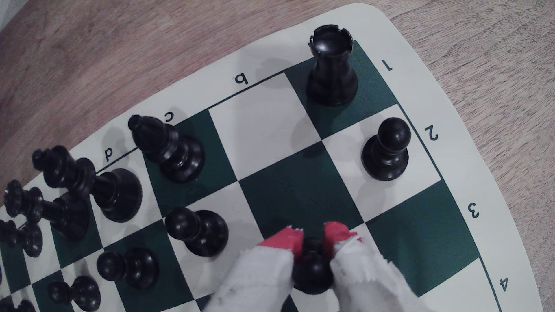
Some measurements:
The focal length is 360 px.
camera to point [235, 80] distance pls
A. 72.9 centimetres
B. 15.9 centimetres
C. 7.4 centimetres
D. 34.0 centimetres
B
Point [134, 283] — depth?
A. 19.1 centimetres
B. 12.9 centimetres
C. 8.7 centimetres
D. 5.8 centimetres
B
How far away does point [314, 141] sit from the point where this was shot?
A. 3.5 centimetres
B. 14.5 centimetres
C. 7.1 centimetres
B
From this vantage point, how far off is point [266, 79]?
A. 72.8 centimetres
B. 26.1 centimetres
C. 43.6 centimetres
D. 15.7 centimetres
D
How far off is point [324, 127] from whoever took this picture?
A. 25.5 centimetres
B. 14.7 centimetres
B
